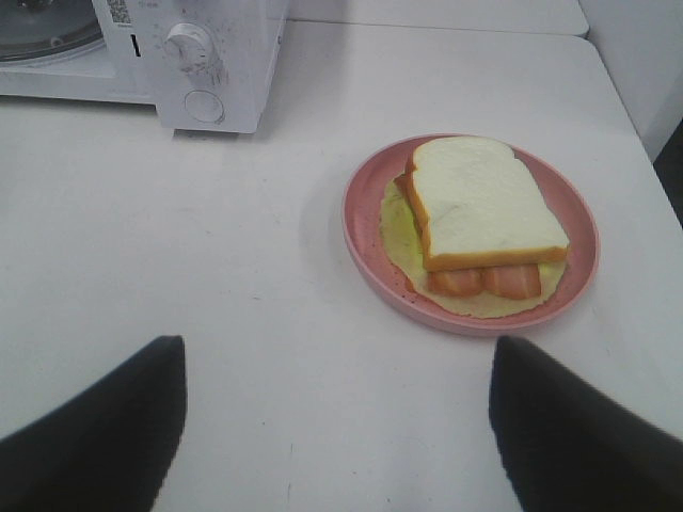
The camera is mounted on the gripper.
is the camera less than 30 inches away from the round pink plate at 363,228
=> yes
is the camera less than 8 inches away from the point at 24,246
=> no
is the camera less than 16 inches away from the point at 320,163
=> no
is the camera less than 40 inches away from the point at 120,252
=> yes
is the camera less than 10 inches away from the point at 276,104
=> no
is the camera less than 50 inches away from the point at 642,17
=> yes
